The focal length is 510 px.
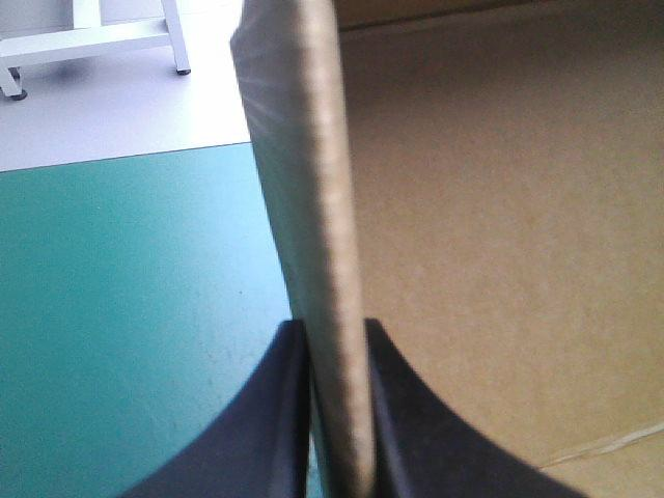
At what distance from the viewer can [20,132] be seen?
1.296 m

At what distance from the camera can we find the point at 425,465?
6.4 cm

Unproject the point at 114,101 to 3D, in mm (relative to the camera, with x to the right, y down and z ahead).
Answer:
(-563, -324, 1367)

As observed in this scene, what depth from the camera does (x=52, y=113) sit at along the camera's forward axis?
1.332 meters

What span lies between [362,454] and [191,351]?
331mm

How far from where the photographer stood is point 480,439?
71mm

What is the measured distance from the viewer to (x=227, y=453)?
0.223ft

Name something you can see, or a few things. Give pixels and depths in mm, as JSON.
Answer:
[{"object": "teal-green cover", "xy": [123, 311], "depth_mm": 412}]

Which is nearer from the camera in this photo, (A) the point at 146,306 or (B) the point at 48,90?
(A) the point at 146,306

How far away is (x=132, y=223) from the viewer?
1.523ft

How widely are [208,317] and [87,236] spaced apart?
13.8 centimetres

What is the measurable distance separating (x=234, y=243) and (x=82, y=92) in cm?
114.5

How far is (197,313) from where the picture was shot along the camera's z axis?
41.5 cm

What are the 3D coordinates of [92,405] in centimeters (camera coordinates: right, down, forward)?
(-16.7, 12.9, 36.8)

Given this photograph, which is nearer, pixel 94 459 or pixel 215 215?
pixel 94 459

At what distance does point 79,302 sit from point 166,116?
1011mm

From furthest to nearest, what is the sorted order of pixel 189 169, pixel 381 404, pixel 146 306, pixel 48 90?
pixel 48 90 > pixel 189 169 > pixel 146 306 > pixel 381 404

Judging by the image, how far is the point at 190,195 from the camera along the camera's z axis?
488 mm
